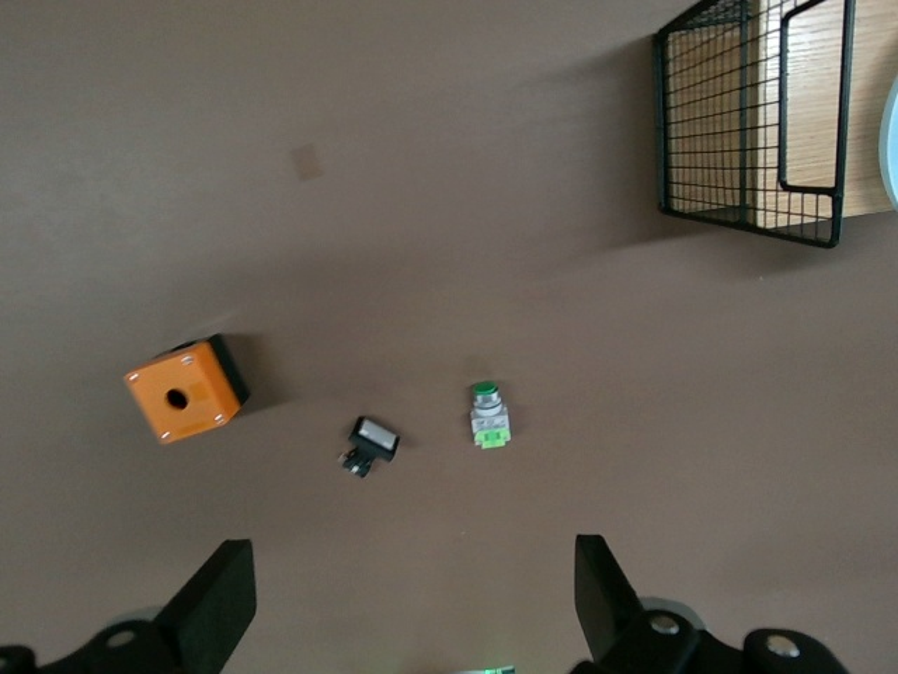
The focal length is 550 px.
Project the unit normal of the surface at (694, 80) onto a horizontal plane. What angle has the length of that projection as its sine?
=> Roughly 88°
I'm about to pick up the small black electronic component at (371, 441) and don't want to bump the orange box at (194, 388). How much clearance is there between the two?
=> Roughly 11.1 cm
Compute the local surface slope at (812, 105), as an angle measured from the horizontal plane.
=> Roughly 3°
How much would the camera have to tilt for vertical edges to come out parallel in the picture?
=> Roughly 73°
